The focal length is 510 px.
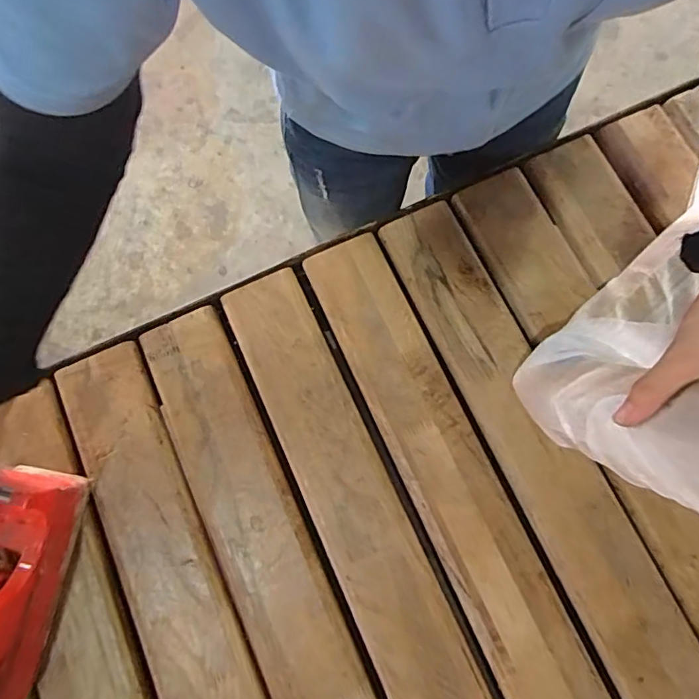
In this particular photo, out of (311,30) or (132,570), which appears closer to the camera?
(311,30)

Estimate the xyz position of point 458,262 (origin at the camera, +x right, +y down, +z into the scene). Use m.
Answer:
(0.126, -0.104, 0.597)

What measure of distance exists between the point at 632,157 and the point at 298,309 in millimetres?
459

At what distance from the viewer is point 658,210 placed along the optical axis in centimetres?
61.6

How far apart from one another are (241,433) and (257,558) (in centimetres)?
12.4

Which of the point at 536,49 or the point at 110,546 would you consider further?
the point at 110,546

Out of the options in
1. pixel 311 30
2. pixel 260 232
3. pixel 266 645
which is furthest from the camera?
pixel 260 232

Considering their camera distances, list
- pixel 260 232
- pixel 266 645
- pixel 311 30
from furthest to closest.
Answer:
1. pixel 260 232
2. pixel 266 645
3. pixel 311 30

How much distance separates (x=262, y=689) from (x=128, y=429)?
28.5 cm

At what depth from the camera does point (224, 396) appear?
1.854 feet

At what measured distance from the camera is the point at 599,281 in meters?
0.604

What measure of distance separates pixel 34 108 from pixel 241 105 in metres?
1.328

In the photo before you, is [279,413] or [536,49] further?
[279,413]

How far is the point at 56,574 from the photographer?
0.515 m

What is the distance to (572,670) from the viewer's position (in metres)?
0.527

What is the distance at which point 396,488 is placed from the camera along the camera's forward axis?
21.77 inches

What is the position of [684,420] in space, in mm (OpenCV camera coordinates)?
(196, 40, 313)

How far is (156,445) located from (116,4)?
44.2 cm

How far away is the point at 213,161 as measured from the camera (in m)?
1.391

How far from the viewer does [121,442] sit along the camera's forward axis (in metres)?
0.551

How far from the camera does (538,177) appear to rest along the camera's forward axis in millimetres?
624

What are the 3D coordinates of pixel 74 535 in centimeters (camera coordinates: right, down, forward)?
(-27.8, 18.5, 53.0)

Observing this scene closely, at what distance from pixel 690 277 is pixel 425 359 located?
28.1 centimetres
